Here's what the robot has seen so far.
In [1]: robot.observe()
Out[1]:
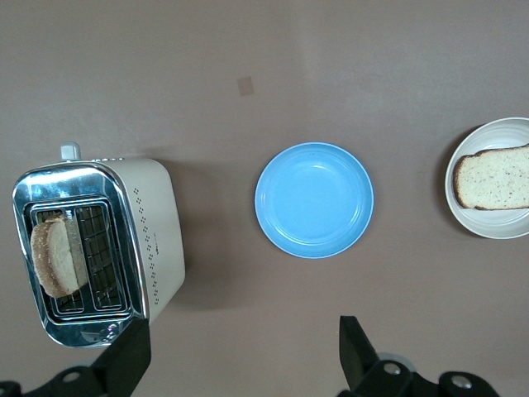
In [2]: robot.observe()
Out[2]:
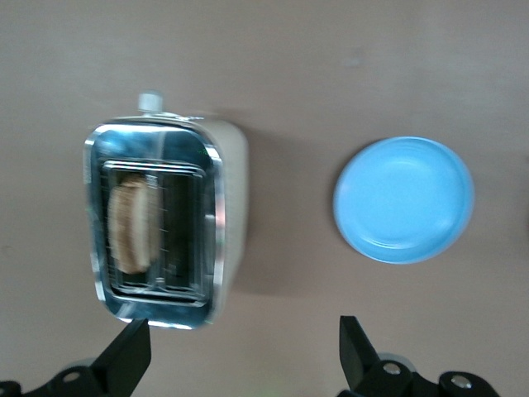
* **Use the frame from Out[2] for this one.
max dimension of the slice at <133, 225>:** 104 mm
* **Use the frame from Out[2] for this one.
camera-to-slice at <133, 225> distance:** 314 mm
